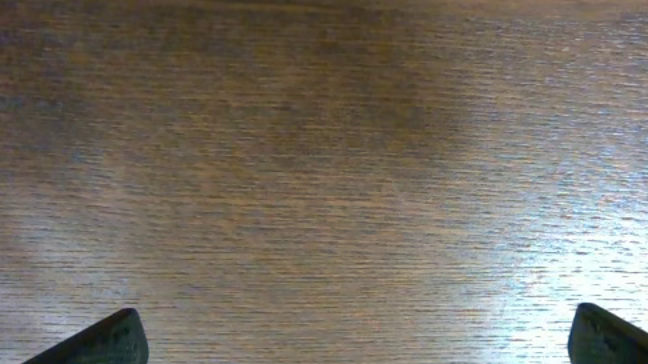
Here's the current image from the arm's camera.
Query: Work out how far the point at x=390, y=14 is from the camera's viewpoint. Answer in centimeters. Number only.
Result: 10.8
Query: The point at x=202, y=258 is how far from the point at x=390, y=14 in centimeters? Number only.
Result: 9.1
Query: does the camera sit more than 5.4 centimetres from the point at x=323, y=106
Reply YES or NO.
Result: YES
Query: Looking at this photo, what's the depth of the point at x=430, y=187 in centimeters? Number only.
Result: 12.3
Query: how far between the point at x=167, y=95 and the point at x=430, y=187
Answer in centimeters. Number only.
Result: 7.7
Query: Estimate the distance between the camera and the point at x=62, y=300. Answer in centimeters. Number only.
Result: 14.9
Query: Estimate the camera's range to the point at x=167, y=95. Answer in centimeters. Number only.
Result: 12.1
